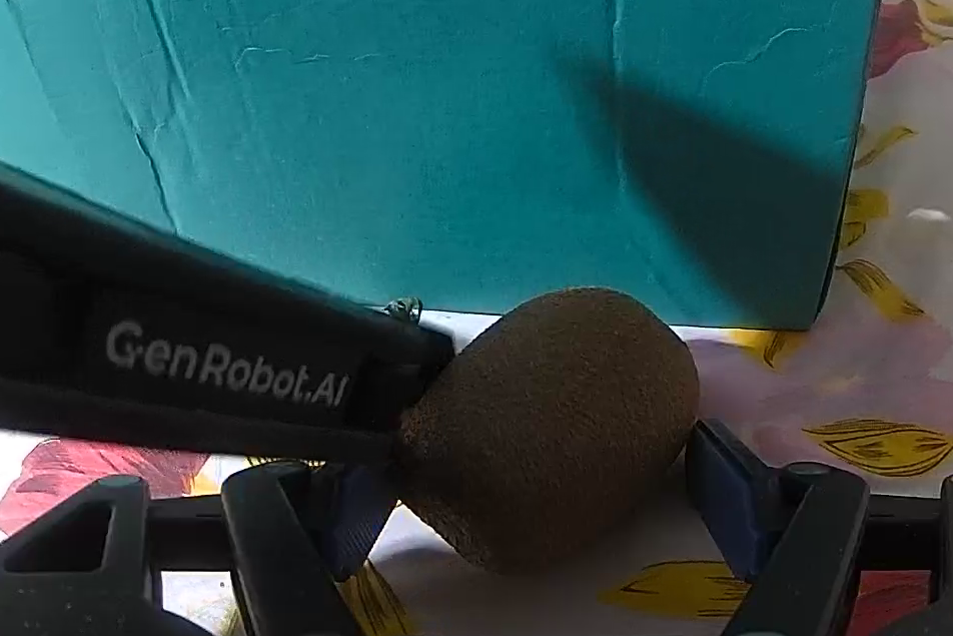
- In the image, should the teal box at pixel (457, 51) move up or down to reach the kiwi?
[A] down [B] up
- A
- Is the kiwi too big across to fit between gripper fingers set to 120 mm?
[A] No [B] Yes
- A
